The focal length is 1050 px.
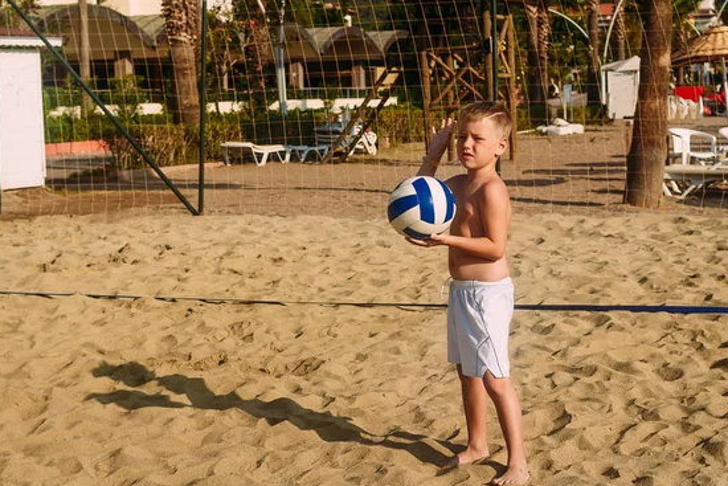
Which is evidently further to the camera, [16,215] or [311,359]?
[16,215]

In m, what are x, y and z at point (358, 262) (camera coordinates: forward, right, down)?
(7.49, -0.04, 0.14)

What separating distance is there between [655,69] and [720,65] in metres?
3.15

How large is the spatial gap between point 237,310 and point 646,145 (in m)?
5.89

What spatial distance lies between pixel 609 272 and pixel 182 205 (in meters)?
5.85

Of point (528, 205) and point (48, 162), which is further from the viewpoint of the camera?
point (48, 162)

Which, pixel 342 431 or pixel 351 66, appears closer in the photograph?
pixel 342 431

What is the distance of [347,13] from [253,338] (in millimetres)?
50727

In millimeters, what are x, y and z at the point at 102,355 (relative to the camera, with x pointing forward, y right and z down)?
(5330, -1323, 569)

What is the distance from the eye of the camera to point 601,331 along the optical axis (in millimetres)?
5429

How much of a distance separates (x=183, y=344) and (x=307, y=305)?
3.20 feet

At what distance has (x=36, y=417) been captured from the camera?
440cm

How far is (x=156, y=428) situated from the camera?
13.9ft

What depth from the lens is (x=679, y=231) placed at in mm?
8318

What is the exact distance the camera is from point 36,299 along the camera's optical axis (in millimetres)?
6523

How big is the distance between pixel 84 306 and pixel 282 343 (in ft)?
4.86

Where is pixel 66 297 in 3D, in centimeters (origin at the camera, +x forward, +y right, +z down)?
(652, -184, 34)

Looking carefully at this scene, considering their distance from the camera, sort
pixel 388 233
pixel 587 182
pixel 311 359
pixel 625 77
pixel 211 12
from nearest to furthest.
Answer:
1. pixel 311 359
2. pixel 388 233
3. pixel 587 182
4. pixel 211 12
5. pixel 625 77

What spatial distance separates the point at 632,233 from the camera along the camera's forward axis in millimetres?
8320

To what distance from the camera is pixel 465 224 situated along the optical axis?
3639 mm

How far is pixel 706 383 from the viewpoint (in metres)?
4.60

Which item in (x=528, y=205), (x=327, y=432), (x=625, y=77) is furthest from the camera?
(x=625, y=77)

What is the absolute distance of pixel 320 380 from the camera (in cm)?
489
